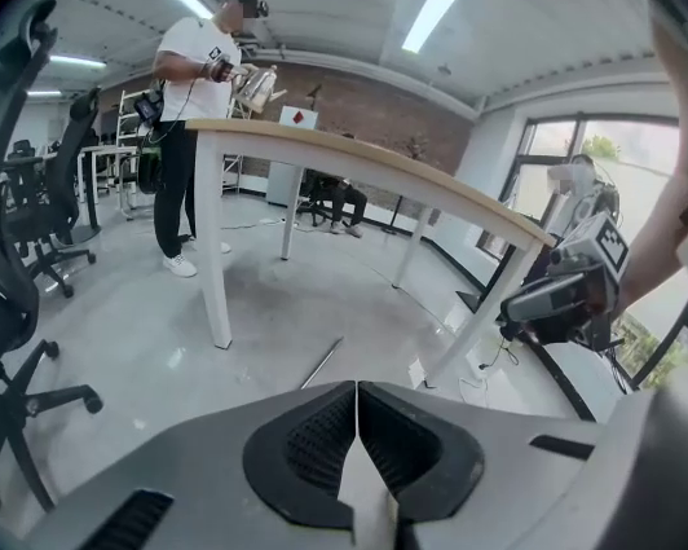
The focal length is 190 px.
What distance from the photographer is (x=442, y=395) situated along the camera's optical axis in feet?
2.33

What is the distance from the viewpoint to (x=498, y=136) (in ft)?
7.00

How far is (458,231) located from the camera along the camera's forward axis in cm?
285.5

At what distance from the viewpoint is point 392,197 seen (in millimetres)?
3354

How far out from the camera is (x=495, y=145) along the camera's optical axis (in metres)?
2.19

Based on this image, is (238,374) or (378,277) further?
(378,277)

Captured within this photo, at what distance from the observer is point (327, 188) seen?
231.3 centimetres

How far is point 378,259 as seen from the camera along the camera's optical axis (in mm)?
1957

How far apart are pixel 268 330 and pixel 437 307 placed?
1218 millimetres

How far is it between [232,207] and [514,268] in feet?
9.36

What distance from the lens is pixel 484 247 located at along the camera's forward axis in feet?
8.23

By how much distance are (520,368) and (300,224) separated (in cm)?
254.6

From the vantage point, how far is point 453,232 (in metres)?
2.98

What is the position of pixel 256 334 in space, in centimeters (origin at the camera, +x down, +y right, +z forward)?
(25.2, -37.8, 78.2)

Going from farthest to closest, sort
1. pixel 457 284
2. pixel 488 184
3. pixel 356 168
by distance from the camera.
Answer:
1. pixel 488 184
2. pixel 457 284
3. pixel 356 168

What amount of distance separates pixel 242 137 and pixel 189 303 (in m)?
0.83

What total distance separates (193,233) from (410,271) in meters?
1.94

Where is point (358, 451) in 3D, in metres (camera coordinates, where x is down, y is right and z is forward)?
(0.542, 0.042, 0.469)

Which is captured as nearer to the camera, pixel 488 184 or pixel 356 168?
pixel 356 168

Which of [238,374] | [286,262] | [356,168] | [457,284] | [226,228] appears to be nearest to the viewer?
[356,168]

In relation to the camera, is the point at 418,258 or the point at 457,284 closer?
the point at 457,284

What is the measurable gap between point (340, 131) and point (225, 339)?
138.35 inches

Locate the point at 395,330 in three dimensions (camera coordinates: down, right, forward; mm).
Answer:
(310, 285, 1041)
